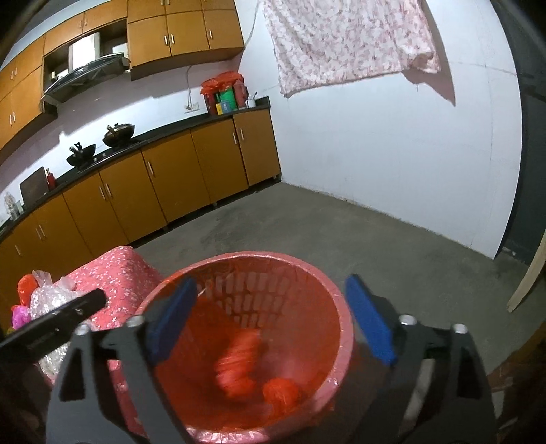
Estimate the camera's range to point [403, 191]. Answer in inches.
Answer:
Around 39.7 in
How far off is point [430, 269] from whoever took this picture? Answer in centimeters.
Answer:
Around 72.3 cm
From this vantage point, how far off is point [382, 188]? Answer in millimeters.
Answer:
Around 1129 mm
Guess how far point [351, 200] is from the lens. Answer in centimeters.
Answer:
Around 138.6 cm
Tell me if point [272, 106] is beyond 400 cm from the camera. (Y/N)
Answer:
N
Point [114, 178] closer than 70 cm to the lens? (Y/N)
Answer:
N
